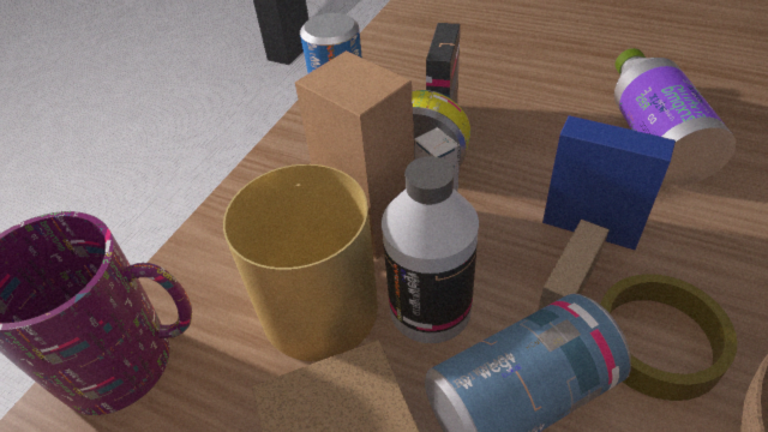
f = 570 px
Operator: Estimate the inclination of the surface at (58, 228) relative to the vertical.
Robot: ~0°
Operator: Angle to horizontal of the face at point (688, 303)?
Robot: ~90°
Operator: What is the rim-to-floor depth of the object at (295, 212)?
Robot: ~4 in
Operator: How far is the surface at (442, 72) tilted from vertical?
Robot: ~0°
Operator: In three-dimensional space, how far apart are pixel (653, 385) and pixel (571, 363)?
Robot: ~3 in
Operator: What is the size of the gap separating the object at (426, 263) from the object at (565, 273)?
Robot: ~2 in
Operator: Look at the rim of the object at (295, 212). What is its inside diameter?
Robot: ~4 in
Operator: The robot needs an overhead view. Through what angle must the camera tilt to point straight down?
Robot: ~44°
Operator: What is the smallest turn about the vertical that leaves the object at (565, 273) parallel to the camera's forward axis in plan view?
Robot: ~37°
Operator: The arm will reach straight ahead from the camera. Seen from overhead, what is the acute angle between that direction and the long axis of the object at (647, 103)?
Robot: ~1°
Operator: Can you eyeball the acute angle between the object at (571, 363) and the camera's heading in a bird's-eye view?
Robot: ~65°
